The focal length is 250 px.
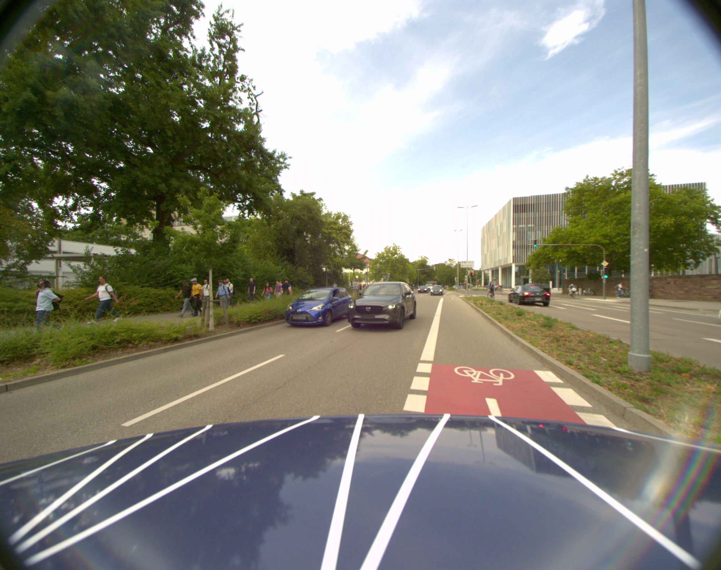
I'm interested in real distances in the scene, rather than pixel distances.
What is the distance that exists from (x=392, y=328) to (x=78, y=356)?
8.21 metres

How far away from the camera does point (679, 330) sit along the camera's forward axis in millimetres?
9346

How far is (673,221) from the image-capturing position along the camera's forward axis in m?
26.6

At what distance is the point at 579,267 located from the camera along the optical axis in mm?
30784

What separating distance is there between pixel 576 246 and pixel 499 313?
25.8 meters

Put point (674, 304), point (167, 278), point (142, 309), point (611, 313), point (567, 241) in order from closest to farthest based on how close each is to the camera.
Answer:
point (142, 309) < point (167, 278) < point (611, 313) < point (674, 304) < point (567, 241)

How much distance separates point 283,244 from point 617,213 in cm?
3979

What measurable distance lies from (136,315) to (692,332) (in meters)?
21.8

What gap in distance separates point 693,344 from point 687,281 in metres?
24.7

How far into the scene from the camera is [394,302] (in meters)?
8.84

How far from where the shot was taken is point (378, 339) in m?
7.76

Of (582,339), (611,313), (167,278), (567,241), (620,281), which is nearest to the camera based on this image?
(582,339)

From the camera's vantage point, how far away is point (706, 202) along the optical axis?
26261 mm

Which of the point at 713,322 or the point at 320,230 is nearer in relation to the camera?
the point at 713,322

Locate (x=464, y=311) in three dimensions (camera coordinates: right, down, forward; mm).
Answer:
(5916, 1336, 14638)

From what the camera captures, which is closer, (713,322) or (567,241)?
(713,322)

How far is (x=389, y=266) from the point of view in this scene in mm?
63114

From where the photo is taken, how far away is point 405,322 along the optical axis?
30.7 feet

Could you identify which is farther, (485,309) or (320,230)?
(320,230)

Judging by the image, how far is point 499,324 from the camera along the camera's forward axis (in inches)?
356

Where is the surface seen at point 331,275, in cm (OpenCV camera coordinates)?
(-394, -165, 3327)

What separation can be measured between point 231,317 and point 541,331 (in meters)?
10.5

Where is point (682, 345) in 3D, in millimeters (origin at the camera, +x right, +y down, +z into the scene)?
(8783, 1579, 6933)
